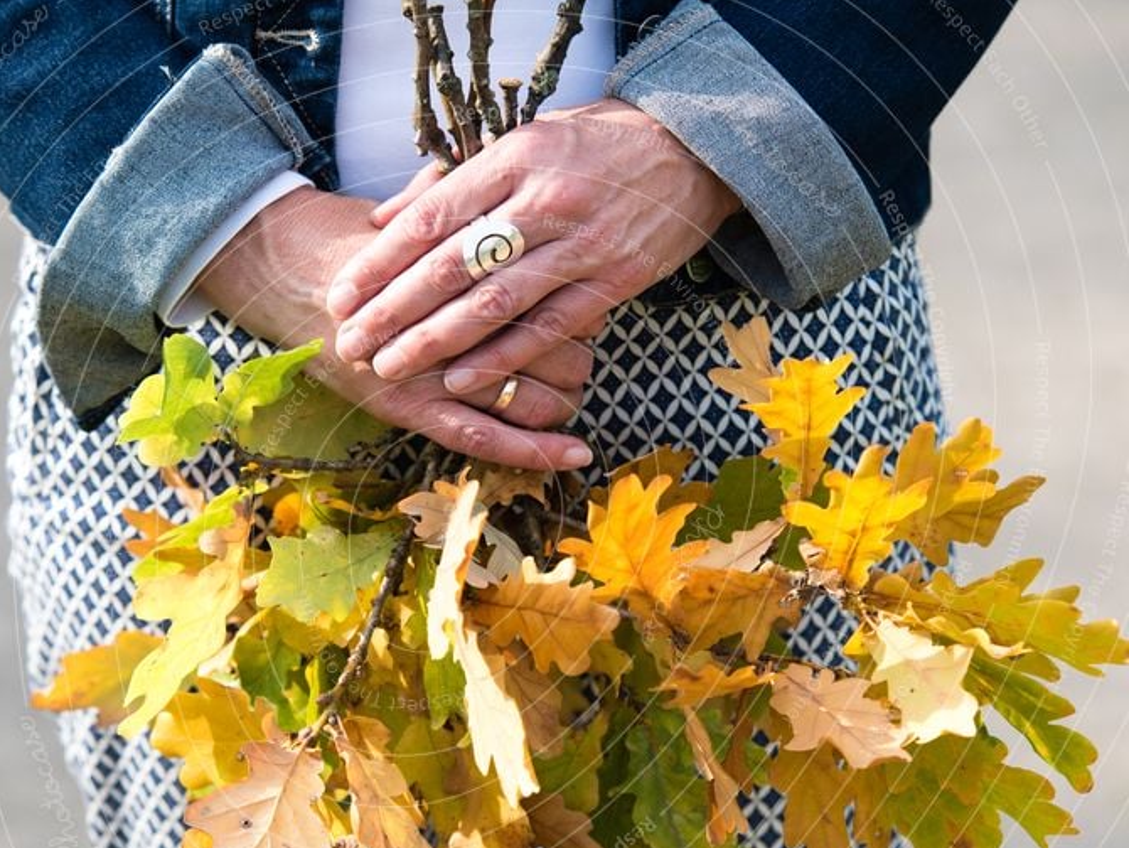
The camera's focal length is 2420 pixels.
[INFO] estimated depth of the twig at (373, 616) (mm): 897
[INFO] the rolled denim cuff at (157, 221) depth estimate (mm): 937
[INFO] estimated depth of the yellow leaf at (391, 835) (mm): 881
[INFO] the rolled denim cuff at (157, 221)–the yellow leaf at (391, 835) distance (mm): 256
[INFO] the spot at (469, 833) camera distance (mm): 911
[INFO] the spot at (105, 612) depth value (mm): 1043
